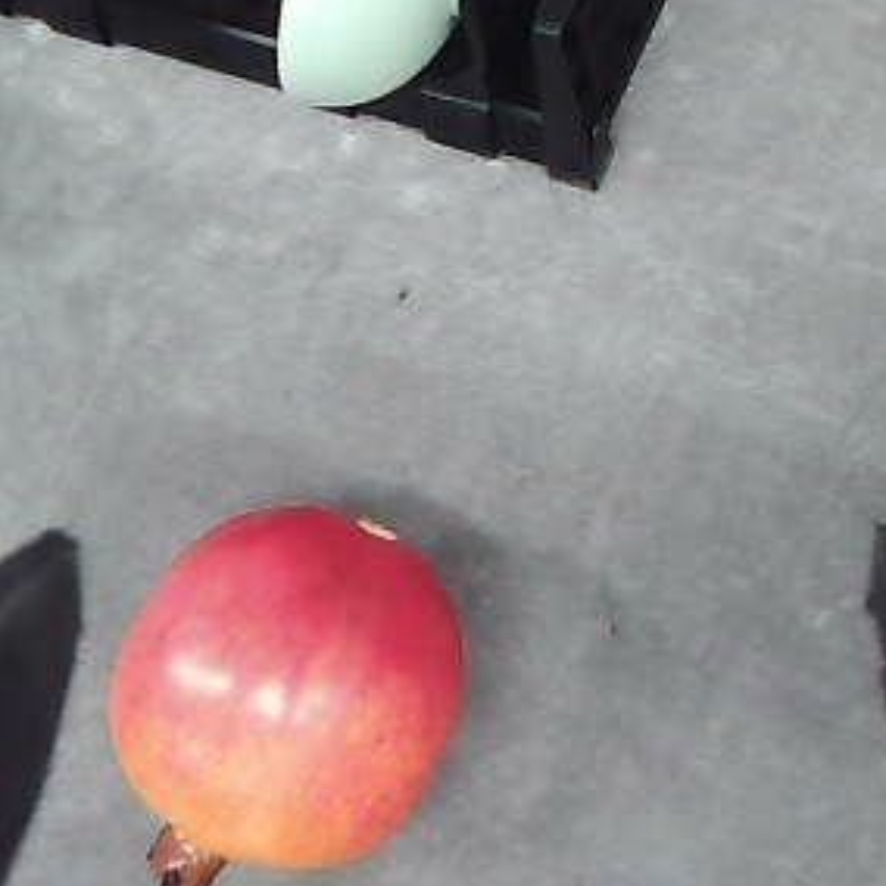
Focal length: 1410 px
the pomegranate at (282, 694) physical width	0.079 meters
distance camera to the pomegranate at (282, 694)	0.297 meters
